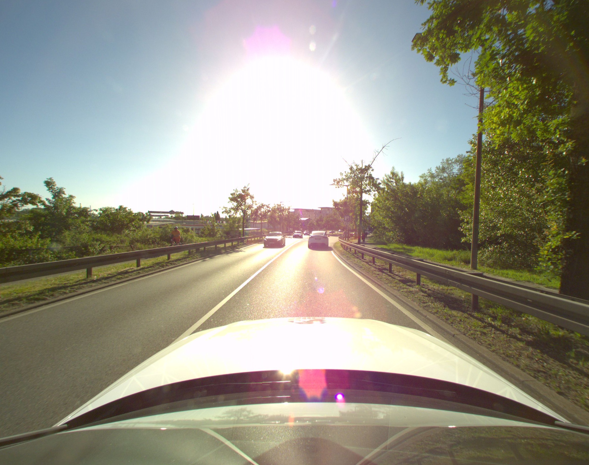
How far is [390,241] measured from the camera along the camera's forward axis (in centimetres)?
2340

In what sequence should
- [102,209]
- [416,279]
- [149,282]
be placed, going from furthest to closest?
[102,209] > [149,282] > [416,279]

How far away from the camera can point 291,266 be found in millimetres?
10251

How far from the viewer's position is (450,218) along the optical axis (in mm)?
15442

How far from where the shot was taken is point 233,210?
2735 centimetres

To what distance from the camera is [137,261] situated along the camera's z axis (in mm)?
8985

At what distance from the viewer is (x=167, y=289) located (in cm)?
622

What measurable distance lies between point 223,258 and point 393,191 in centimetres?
1754

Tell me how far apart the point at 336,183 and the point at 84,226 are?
1406cm

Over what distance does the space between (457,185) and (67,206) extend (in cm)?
4549

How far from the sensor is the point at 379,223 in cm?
2903

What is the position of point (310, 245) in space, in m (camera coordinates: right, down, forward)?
(1.48, 1.13, 20.39)

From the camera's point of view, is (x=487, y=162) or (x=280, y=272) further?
(x=487, y=162)

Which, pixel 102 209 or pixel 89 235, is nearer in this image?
pixel 89 235

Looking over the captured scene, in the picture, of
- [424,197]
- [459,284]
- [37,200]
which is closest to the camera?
[459,284]

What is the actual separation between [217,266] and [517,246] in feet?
43.4

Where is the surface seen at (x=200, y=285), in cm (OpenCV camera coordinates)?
(-266, 148, 666)

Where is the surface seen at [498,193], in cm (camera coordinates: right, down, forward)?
(828, -154, 895)

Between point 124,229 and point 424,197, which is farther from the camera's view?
point 424,197

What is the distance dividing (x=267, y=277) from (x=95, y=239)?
1031cm

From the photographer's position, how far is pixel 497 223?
8902mm

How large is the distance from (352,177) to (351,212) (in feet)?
41.4

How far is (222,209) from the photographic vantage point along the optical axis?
26453mm
